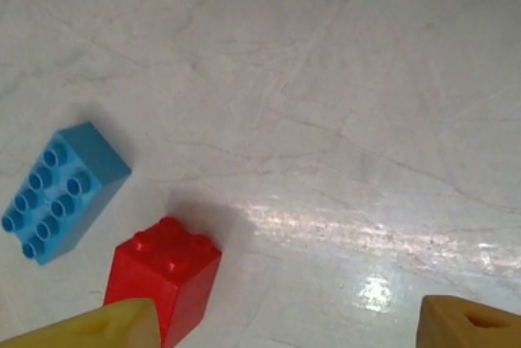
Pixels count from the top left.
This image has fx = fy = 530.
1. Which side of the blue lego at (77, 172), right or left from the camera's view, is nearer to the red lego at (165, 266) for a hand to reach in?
right
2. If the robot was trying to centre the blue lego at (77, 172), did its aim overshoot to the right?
yes
